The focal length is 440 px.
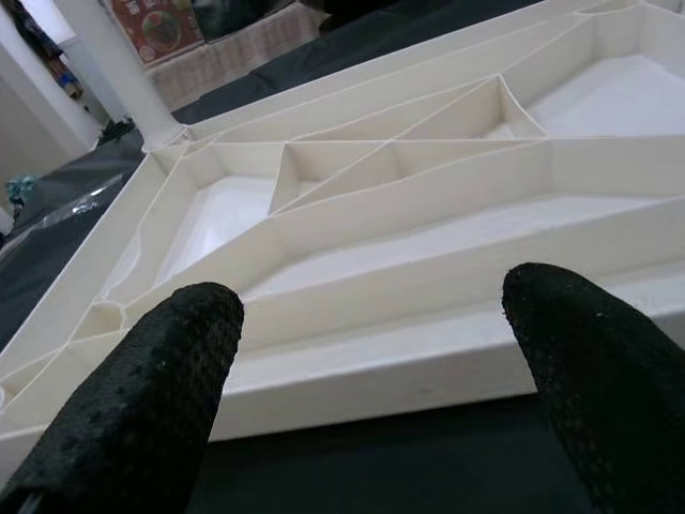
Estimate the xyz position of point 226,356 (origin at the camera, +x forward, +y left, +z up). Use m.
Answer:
(0.092, 0.026, -0.021)

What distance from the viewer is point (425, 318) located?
178mm

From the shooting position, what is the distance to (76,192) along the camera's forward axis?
503 mm

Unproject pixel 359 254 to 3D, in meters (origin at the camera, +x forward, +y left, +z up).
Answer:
(0.221, -0.005, 0.002)

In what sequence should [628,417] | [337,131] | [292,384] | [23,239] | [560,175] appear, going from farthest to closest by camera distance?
[23,239] > [337,131] > [560,175] > [292,384] > [628,417]

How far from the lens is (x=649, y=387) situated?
2.33 inches

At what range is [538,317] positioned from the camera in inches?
3.37

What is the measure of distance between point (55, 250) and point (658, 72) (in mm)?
462

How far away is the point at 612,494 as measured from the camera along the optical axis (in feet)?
0.210

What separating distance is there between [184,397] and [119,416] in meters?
0.013

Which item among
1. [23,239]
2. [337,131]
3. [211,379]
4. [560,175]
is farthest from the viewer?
[23,239]

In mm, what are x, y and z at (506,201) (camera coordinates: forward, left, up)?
(209, -76, 27)

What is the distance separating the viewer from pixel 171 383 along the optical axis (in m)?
0.066

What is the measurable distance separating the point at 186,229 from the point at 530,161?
0.235m

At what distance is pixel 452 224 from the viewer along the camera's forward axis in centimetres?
21.3

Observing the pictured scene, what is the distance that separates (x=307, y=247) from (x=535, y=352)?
6.29 inches

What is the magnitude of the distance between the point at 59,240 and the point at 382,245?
33.3 centimetres

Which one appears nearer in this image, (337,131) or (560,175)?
(560,175)

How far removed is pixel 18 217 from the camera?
50.3 centimetres

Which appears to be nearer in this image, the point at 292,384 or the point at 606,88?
the point at 292,384

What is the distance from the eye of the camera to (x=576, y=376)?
0.074 metres

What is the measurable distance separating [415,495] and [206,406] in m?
0.090

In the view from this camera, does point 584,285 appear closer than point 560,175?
Yes
